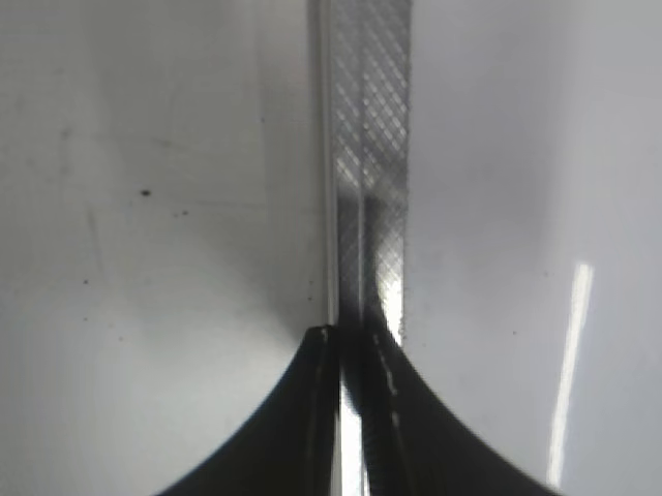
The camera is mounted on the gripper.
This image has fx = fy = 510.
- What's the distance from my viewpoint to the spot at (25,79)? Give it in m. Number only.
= 0.097
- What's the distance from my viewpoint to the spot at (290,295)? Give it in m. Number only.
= 0.114
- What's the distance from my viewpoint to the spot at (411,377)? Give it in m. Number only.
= 0.092
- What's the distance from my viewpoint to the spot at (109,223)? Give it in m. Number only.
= 0.108
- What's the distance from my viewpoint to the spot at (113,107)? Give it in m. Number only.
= 0.101
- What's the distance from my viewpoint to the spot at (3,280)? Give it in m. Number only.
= 0.109
